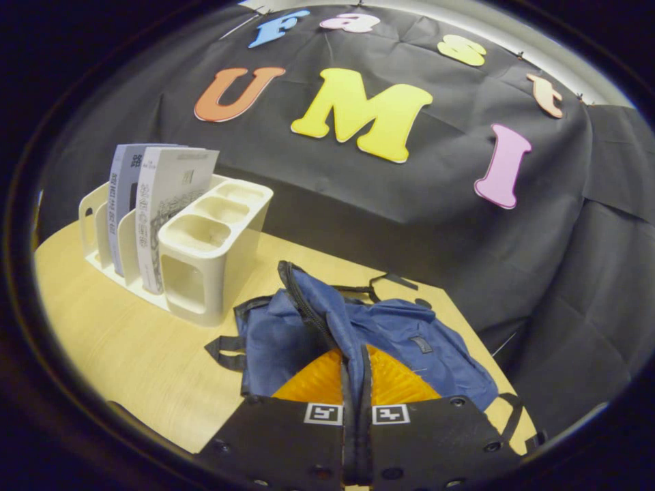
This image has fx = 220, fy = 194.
By my estimate, the white bookshelf rack at column 205, row 252 is 9.3 inches from the camera.
The 3D distance between the blue schoolbag at column 411, row 334 and the surface at column 280, row 359 comes to 9.5 inches.
Of the blue schoolbag at column 411, row 334 and the surface at column 361, row 161, the one in front from the camera's view is the blue schoolbag at column 411, row 334.
The estimated depth of the surface at column 464, row 309 from the camera is 26.8 inches.
Of the surface at column 334, row 376 and the surface at column 395, row 209, the more remote from the camera is the surface at column 395, row 209.
From where the picture was taken, the surface at column 452, row 279 is about 26.7 inches away.
